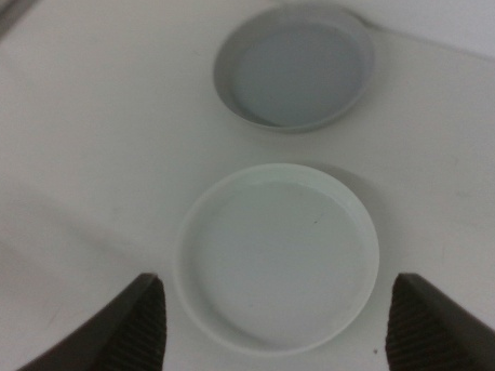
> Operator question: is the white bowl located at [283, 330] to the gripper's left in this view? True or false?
False.
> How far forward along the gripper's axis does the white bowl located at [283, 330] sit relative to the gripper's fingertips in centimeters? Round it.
24 cm or so.
